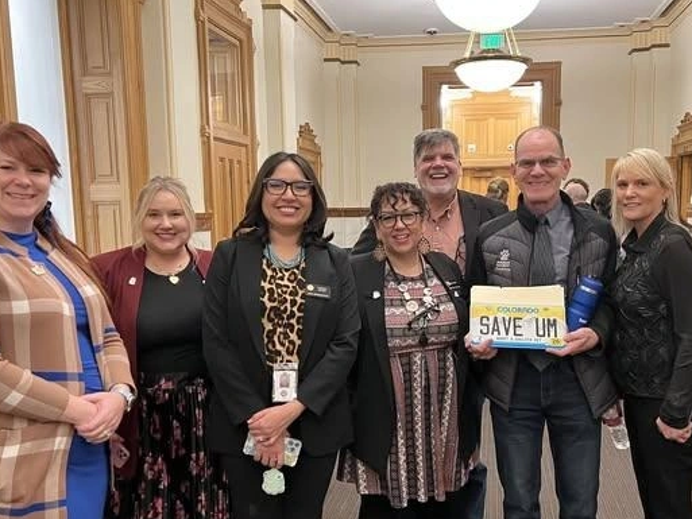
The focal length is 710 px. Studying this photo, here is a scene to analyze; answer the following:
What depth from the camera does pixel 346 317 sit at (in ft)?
6.84

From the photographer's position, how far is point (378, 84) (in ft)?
32.7

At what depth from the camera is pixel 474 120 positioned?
33.3ft

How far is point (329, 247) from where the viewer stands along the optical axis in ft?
7.10

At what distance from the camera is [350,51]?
9.81 meters

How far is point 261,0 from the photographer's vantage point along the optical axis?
7144 mm

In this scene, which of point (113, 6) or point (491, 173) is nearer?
point (113, 6)

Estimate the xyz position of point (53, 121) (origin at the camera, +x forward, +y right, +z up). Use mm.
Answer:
(4447, -1750, 820)

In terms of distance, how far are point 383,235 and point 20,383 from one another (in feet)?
3.65

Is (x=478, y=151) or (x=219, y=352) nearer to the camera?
(x=219, y=352)

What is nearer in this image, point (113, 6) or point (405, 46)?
point (113, 6)

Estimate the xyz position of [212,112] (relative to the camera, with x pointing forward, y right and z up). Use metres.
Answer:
(5.66, -1.03, 1.13)

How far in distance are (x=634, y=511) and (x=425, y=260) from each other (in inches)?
77.1

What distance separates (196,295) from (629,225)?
134cm

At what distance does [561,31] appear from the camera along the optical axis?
938cm

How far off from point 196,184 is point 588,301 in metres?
3.70

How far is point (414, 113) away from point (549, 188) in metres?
7.97

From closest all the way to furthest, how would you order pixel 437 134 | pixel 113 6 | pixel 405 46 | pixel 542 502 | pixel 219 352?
pixel 219 352, pixel 437 134, pixel 542 502, pixel 113 6, pixel 405 46

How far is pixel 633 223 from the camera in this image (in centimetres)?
212

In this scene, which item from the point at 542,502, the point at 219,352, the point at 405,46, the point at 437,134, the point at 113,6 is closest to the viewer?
the point at 219,352

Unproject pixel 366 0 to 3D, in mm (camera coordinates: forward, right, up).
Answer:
(8107, 234, 2881)

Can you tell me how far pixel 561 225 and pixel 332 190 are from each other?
312 inches

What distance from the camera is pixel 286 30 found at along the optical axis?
737 centimetres
